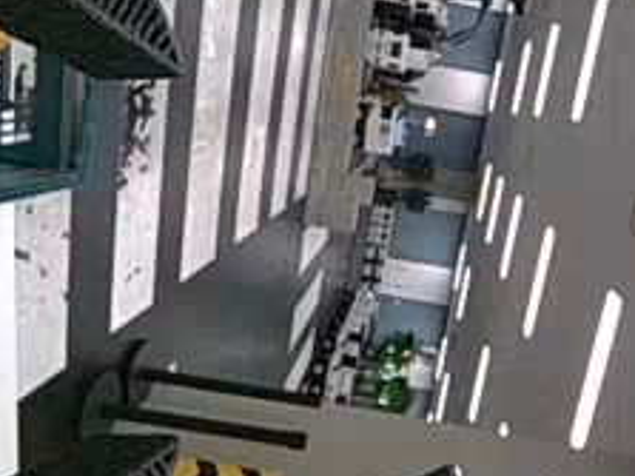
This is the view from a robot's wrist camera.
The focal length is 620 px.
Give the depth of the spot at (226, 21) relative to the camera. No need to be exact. ~3.4 m
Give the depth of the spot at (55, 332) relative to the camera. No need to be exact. ~2.3 m
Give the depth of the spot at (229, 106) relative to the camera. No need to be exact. ~3.7 m
